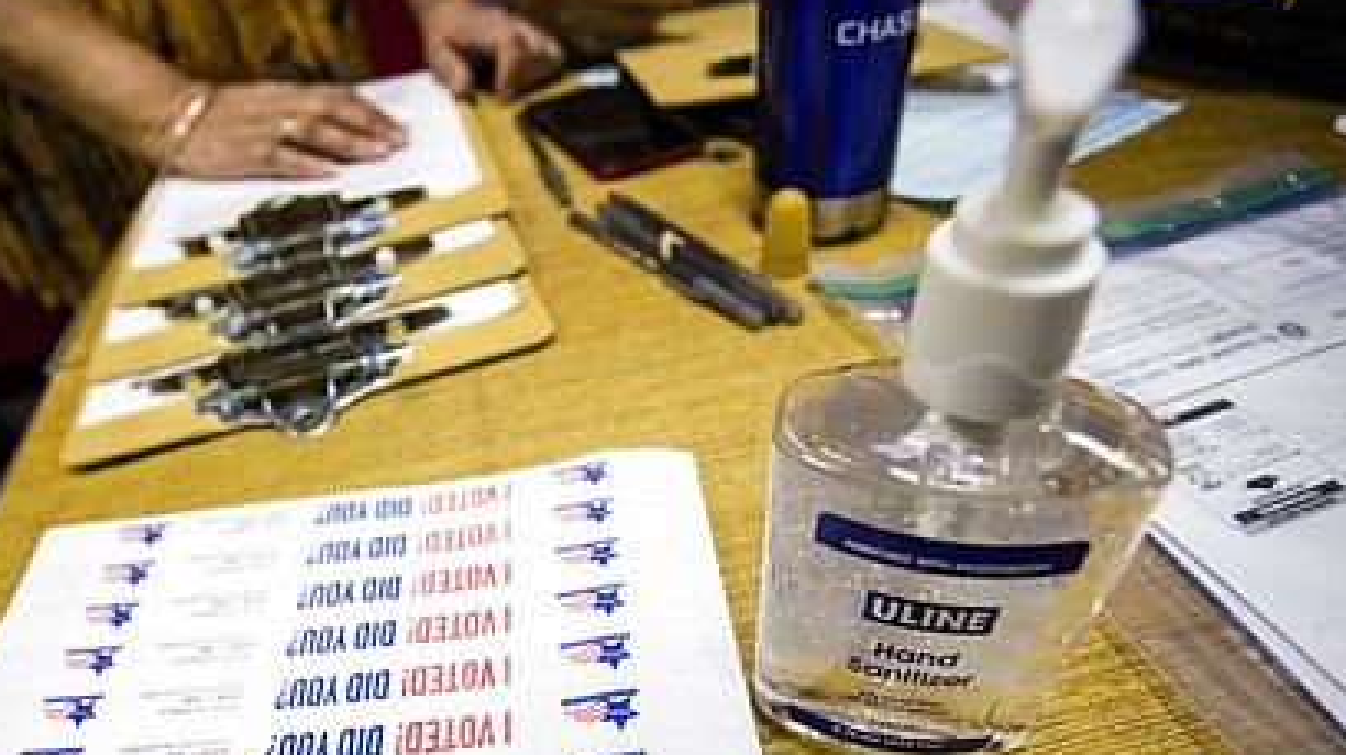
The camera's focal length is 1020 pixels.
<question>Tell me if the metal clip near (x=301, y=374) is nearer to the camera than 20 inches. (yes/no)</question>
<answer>Yes</answer>
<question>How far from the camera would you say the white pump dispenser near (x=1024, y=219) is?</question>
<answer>8.5 inches</answer>
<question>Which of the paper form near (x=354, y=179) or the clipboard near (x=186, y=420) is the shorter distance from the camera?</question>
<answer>The clipboard</answer>
